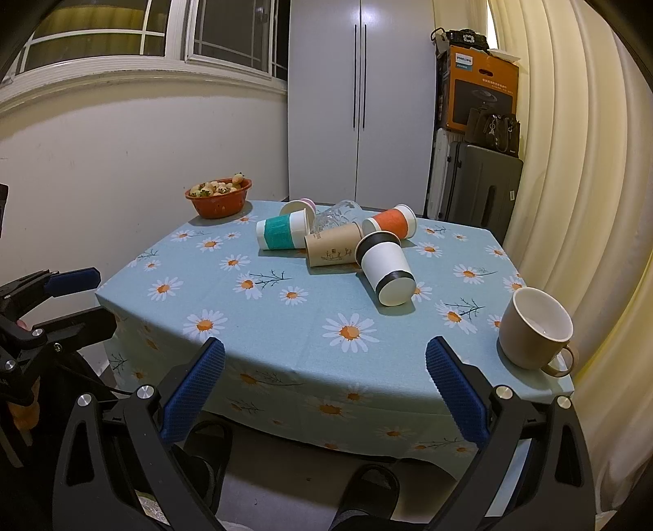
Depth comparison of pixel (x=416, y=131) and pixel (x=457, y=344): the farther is pixel (x=416, y=131).
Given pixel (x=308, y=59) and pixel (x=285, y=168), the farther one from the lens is pixel (x=285, y=168).
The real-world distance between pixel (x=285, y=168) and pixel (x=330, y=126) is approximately 0.46 m.
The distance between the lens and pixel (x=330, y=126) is 1.49 m.
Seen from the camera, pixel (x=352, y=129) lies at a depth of 1.47 m.
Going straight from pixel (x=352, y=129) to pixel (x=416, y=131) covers 0.43 m.
